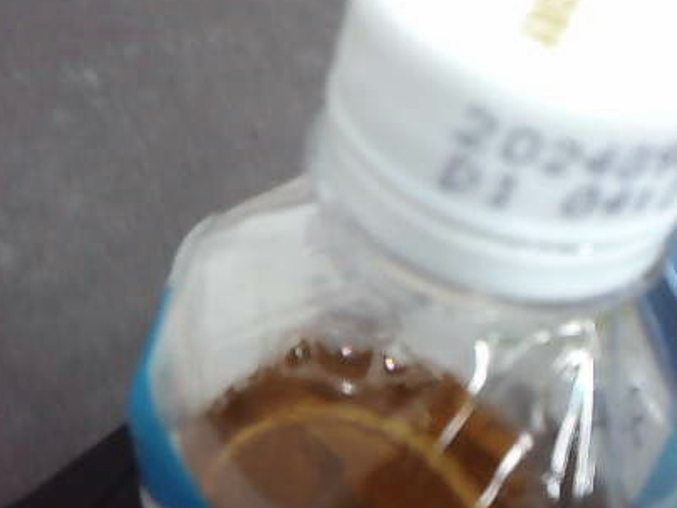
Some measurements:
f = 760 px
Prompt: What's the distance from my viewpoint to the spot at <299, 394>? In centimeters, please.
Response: Approximately 8.0 centimeters.

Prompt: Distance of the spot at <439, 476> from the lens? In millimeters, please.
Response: It's 73 millimeters away.

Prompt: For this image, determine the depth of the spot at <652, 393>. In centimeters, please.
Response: 15.3 centimeters from the camera.

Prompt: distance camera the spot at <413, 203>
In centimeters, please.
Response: Roughly 22.0 centimeters from the viewpoint.

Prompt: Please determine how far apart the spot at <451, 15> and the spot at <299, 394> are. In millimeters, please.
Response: The distance is about 192 millimeters.

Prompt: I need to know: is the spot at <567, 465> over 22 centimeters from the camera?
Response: no

